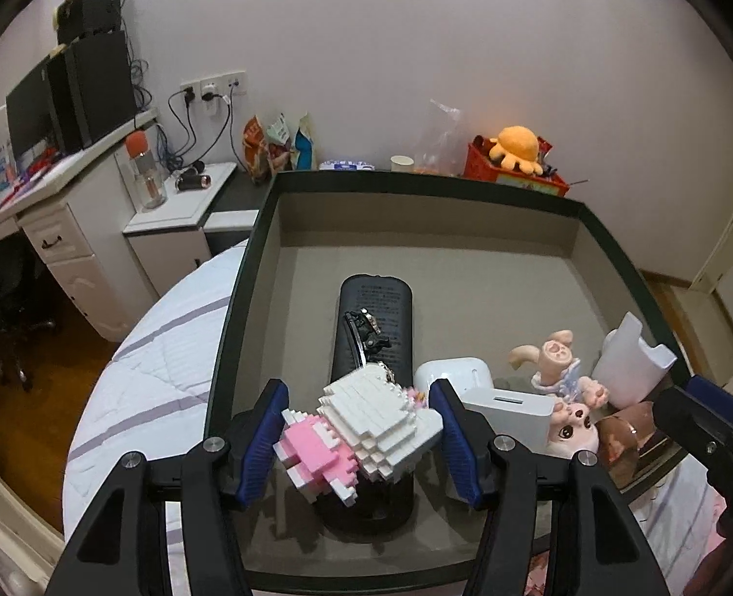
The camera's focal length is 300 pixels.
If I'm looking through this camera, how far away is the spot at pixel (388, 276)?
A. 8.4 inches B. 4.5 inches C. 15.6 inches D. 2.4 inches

A. 8.4 inches

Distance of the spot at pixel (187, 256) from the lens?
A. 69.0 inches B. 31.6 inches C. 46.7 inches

B. 31.6 inches

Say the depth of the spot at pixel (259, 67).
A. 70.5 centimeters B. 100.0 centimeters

A. 70.5 centimeters

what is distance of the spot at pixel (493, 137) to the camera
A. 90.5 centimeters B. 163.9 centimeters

A. 90.5 centimeters

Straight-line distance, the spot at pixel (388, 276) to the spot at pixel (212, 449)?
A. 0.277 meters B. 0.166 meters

B. 0.166 meters

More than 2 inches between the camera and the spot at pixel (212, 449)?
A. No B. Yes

B. Yes

